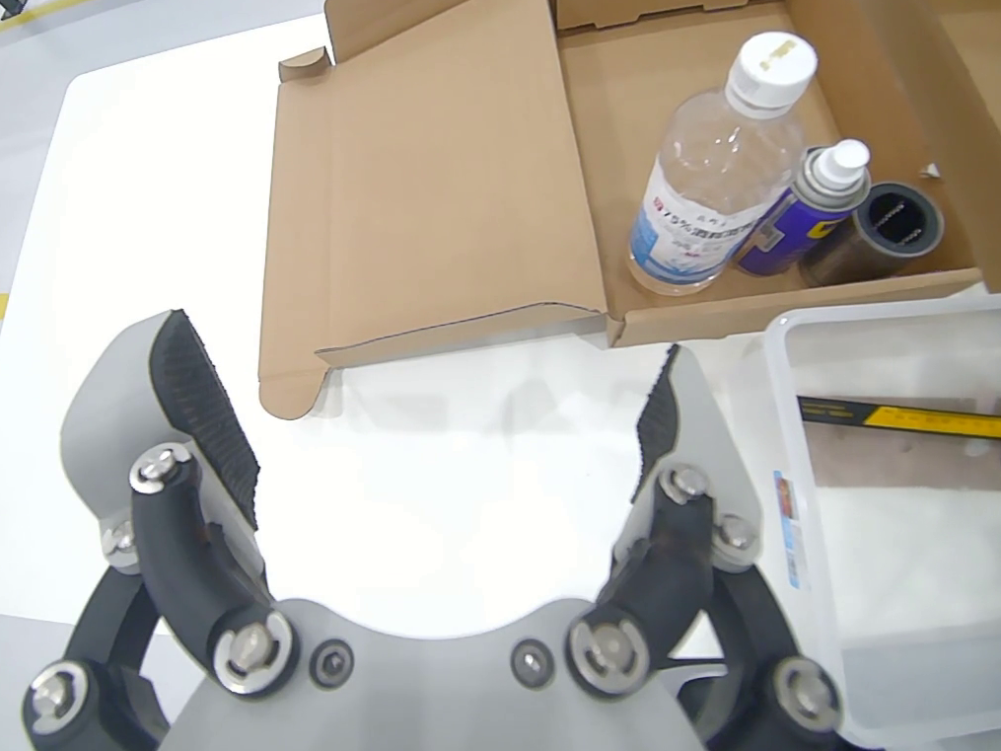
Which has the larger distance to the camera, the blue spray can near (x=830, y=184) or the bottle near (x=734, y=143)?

the blue spray can

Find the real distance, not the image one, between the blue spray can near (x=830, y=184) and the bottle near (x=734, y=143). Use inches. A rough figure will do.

3 in

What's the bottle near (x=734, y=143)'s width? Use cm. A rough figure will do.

6 cm

